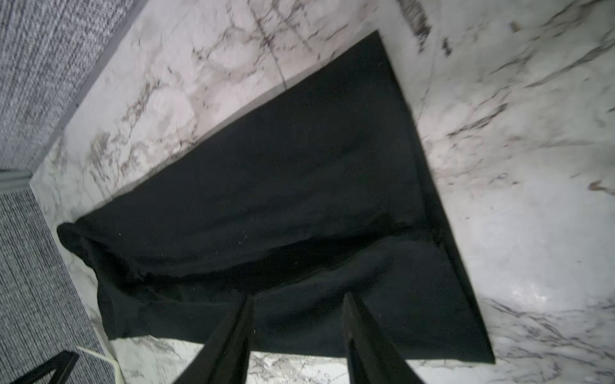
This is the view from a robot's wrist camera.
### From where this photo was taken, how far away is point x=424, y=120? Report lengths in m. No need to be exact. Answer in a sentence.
The camera sees point x=424, y=120 at a depth of 0.14m.

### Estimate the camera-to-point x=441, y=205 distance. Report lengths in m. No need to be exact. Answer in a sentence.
The camera is separated from point x=441, y=205 by 0.15m.

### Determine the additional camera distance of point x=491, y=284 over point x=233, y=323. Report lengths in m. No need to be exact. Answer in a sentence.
Compared with point x=233, y=323, point x=491, y=284 is farther from the lens by 0.07m.

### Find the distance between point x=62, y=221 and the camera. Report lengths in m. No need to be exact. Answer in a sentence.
From where the picture was taken, point x=62, y=221 is about 0.44m away.

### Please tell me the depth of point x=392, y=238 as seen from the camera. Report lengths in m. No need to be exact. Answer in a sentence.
In camera coordinates, point x=392, y=238 has a depth of 0.16m.

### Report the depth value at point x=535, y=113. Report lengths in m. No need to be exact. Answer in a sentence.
From where the picture was taken, point x=535, y=113 is about 0.12m away.

